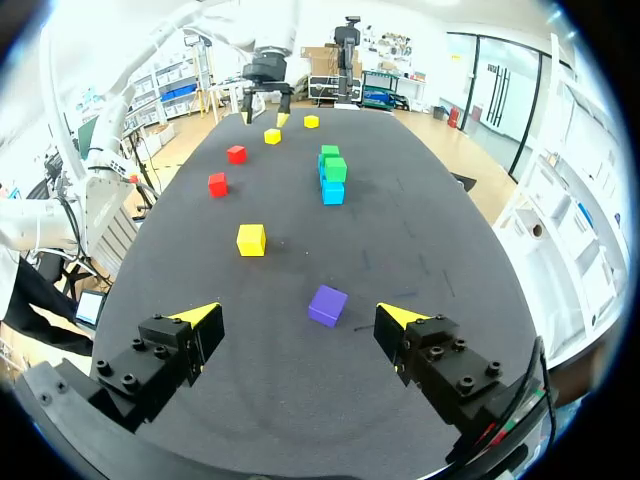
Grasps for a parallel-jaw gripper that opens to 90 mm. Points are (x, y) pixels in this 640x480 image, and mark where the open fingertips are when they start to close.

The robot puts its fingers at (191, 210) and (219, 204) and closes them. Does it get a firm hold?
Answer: No

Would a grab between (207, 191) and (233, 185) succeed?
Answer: Yes

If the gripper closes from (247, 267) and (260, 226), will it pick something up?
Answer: Yes

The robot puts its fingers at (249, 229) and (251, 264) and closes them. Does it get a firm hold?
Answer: Yes

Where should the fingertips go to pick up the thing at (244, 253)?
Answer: [[234, 245], [273, 245]]

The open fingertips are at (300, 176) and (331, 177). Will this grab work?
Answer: No

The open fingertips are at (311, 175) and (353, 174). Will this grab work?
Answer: Yes

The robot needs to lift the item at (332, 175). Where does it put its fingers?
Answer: [[318, 173], [347, 174]]

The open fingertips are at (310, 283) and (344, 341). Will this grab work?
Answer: Yes

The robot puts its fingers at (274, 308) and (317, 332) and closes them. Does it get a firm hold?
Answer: No

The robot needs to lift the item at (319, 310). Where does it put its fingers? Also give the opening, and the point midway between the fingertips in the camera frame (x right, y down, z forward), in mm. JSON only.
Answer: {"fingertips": [[305, 300], [349, 320]], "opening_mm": 52, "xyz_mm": [21, 82, 214]}

